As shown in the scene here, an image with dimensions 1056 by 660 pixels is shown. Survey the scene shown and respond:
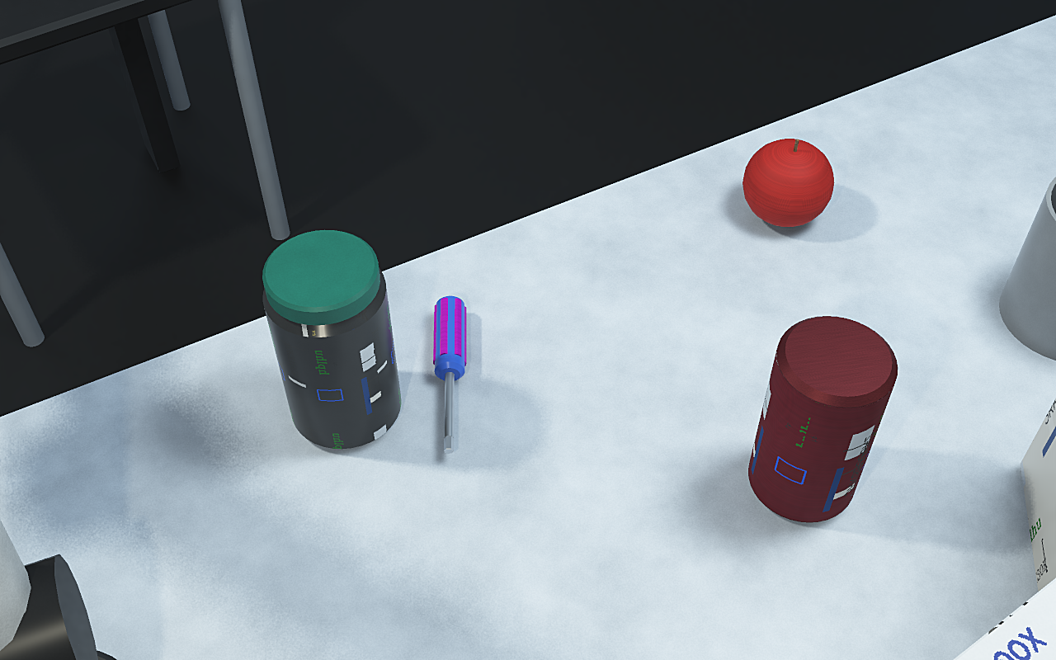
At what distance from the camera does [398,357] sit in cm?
80.1

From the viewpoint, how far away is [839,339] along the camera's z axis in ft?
2.13

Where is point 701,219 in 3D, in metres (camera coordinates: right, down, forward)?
(0.133, -0.085, 0.893)

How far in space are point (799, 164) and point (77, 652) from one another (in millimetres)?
576

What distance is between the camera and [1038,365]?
2.608 feet

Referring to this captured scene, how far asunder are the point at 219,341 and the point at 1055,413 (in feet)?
1.78

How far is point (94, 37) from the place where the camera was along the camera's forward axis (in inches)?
83.17

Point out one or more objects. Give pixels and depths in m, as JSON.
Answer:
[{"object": "can", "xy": [820, 417], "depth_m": 0.633}]

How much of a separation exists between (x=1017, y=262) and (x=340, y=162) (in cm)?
127.4

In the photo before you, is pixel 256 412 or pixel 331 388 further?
pixel 256 412

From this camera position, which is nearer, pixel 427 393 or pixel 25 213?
pixel 427 393

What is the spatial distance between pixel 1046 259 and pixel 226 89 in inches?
61.41

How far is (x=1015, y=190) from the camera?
2.999ft

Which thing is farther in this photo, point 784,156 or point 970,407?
point 784,156

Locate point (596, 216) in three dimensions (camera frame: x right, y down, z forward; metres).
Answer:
(0.053, -0.087, 0.895)

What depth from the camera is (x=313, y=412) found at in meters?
0.72

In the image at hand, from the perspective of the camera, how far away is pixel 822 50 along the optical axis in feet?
6.83

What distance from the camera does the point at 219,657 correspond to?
655 millimetres
